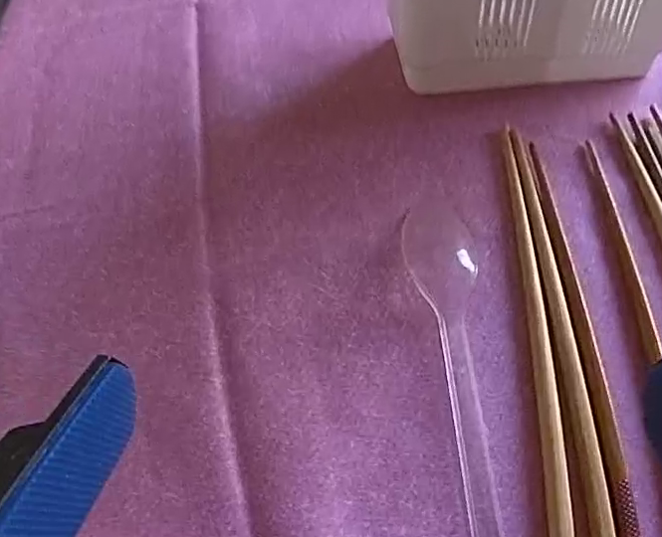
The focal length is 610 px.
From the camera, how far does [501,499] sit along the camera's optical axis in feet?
0.606

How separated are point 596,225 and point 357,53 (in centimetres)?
14.4

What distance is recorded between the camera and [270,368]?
21.4 centimetres

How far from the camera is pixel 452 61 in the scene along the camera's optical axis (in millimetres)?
252

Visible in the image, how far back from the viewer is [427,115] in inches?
10.51

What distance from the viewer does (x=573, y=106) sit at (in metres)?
0.264

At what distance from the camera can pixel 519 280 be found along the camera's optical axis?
8.81 inches

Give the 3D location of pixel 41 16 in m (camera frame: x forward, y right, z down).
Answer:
(0.332, -0.187, -0.152)

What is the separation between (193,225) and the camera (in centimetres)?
24.6

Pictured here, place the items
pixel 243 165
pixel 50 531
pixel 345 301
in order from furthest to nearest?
pixel 243 165 > pixel 345 301 > pixel 50 531

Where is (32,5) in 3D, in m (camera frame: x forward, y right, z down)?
(0.339, -0.200, -0.164)

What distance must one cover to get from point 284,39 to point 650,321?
0.726 feet

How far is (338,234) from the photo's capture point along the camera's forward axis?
0.785 ft

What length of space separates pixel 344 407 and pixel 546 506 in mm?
75

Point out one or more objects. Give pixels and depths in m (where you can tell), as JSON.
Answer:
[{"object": "clear plastic spoon", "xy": [463, 399]}, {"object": "table", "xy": [194, 140], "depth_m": 0.269}]

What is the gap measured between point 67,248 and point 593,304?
214 mm

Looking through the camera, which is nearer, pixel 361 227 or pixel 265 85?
pixel 361 227

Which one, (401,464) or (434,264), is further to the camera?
(434,264)
